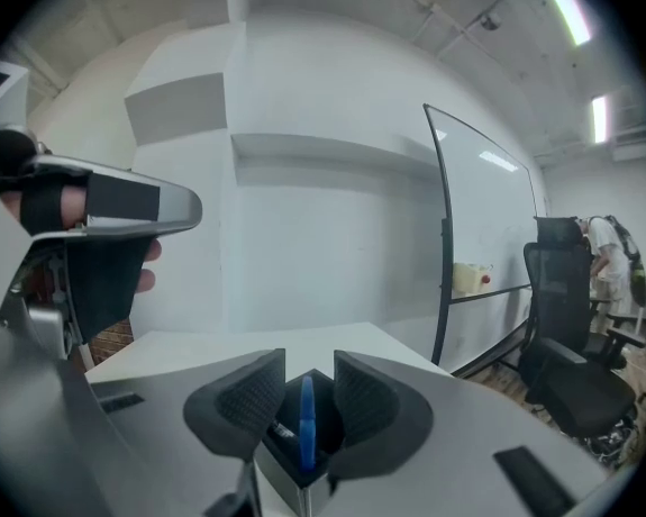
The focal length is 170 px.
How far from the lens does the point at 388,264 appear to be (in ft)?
2.785

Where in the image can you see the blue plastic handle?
(306, 422)

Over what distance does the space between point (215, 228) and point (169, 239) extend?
166 millimetres

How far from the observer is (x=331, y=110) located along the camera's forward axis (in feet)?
1.997

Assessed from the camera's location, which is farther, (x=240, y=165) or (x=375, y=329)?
(x=240, y=165)

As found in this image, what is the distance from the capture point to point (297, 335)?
479mm

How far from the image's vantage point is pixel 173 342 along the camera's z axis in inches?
13.67

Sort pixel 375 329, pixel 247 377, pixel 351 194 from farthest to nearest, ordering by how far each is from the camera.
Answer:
pixel 351 194 > pixel 375 329 > pixel 247 377

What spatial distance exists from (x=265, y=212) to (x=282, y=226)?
93 mm

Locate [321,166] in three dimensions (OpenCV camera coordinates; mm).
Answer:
(-2, -432, 749)

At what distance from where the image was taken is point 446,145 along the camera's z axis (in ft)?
1.902

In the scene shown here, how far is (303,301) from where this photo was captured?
73.7 cm

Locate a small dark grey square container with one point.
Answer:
(294,493)

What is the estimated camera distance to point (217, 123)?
0.449 m

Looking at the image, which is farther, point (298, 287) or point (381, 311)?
point (381, 311)

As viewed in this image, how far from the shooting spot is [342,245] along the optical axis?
779 millimetres

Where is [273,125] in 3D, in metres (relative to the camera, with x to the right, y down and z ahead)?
(-0.181, -0.511, 0.540)

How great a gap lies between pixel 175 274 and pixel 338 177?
0.776m

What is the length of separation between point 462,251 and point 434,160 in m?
0.527
